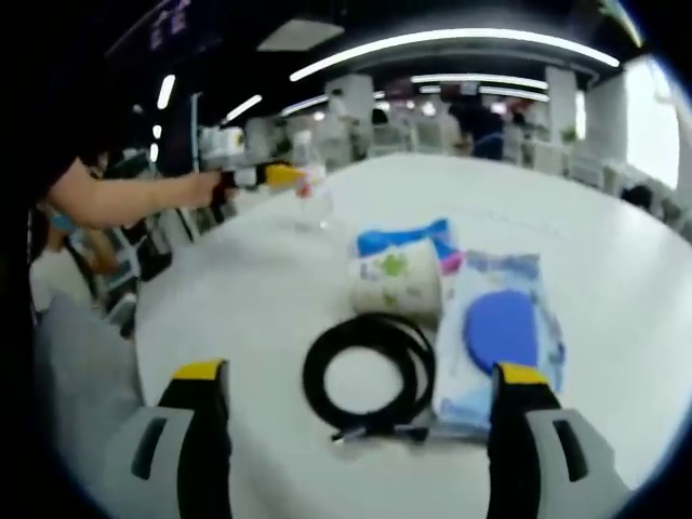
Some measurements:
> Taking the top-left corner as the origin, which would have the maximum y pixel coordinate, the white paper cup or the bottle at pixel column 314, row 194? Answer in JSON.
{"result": "the white paper cup"}
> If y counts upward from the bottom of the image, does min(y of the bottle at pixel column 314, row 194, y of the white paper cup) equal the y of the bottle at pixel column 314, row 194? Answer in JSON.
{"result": "no"}
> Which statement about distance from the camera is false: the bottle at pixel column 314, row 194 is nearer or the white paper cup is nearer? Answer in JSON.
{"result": "the bottle is nearer"}
